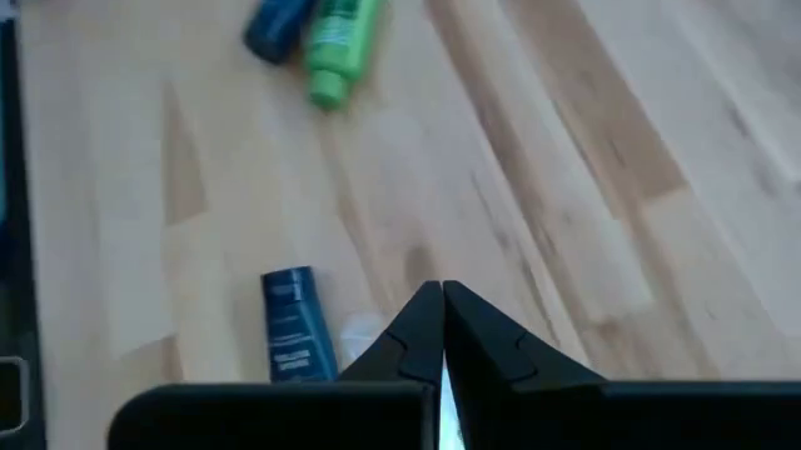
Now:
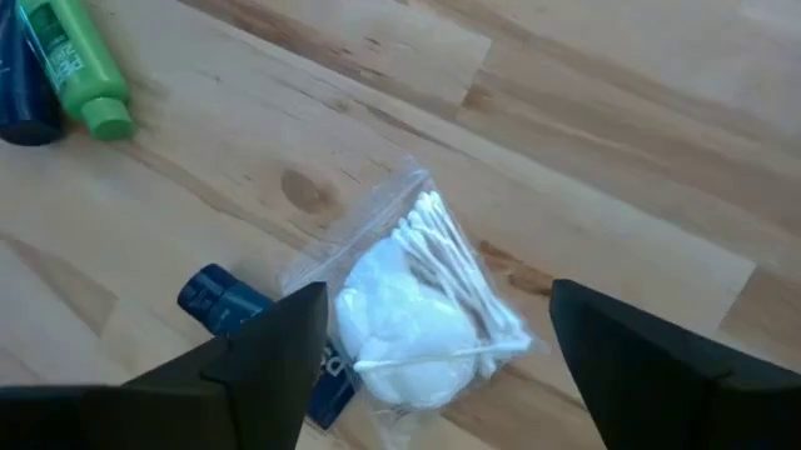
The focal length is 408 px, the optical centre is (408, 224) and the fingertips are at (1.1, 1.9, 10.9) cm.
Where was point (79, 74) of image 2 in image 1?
[338, 48]
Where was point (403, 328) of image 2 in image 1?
out of view
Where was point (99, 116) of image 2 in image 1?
[325, 88]
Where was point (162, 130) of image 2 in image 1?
[357, 127]
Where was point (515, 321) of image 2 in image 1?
out of view
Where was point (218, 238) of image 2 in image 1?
[324, 247]
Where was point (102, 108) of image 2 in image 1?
[332, 83]
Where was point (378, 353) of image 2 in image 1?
out of view
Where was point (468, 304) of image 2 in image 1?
out of view
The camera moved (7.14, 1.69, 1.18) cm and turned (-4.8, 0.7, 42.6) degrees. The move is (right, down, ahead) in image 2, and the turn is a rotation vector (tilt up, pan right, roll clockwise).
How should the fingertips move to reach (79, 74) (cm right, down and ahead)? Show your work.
In image 1: (338, 48)
Lens distortion: small
With the camera's turn undone = (338, 48) rotated by (4.8, -0.7, -42.6) degrees = (214, 109)
Parallax in x = 214 - 79 = 135 px
Pixels from centre = 214 - 408 = -194 px
Depth = (focal length · move right - pixels from centre · move ahead) / parallax = (408 · 7.14 - (-194) · 1.18) / 135 = (2913.12 - (-228.92)) / 135 = 3142.04 / 135 = 23.3 cm
Right of the camera ≈ -19.1 cm
Down from the camera ≈ -8.7 cm
Offset = (right, down, depth) - fingertips = (-19.1, -8.7, 23.3) - (1.1, 1.9, 10.9) = (-20.2, -10.6, 12.4) cm
Between the fingers? no
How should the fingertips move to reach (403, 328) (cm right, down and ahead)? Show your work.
In image 1: out of view, so can't triangulate
Depth by eye ≈ 17.6 cm
Right of the camera = (x - centre x) · depth / focal length = (403 - 408) · 17.6 / 408 = -0.2 cm
Down from the camera = (y - centre y) · depth / focal length = (328 - 224) · 17.6 / 408 = 4.5 cm
Offset = (right, down, depth) - fingertips = (-0.2, 4.5, 17.6) - (1.1, 1.9, 10.9) = (-1.3, 2.6, 6.7) cm
Between the fingers? no
